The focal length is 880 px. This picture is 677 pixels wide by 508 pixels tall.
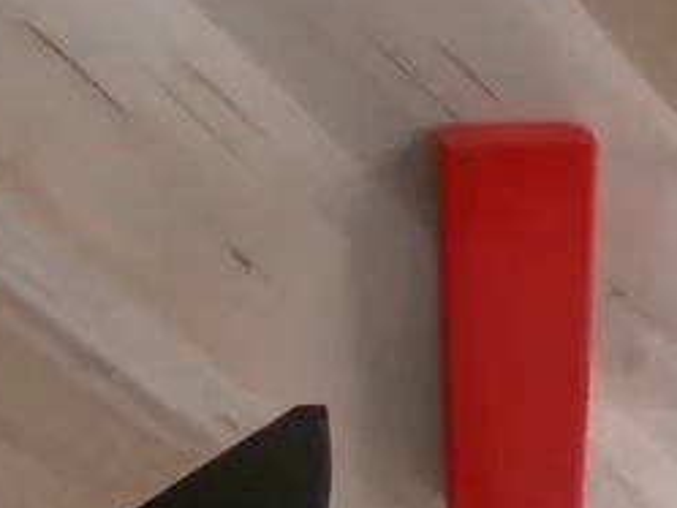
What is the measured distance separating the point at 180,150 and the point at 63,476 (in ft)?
0.225

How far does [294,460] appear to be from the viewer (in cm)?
8.9

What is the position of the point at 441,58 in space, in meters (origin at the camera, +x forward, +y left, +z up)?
(0.142, -0.017, 0.031)

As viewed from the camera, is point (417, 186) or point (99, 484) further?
point (99, 484)

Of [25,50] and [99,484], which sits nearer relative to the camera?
[25,50]

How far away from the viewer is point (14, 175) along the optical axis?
0.152 metres

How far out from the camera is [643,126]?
0.473ft

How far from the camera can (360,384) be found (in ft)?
0.537

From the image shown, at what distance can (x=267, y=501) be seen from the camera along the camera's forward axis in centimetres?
8.1

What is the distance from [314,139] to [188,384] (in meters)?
0.051

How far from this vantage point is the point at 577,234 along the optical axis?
0.136 meters

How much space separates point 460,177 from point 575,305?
0.094 ft

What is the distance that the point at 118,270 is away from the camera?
0.158 meters

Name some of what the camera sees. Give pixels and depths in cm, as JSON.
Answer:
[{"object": "red bar", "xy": [520, 332], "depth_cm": 14.3}]

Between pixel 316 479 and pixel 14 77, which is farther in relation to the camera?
pixel 14 77

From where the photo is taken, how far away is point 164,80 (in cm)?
14.6

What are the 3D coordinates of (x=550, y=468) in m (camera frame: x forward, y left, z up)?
(0.151, -0.038, -0.038)
